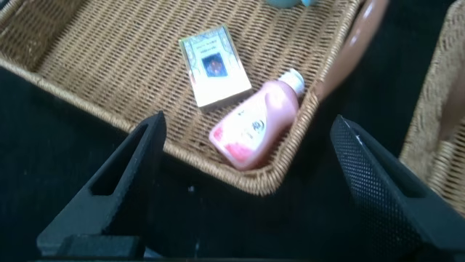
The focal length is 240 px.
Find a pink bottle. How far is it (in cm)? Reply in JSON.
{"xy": [245, 133], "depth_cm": 21.4}
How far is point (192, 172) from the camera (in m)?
0.253
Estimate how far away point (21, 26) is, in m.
0.304
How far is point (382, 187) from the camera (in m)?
0.085
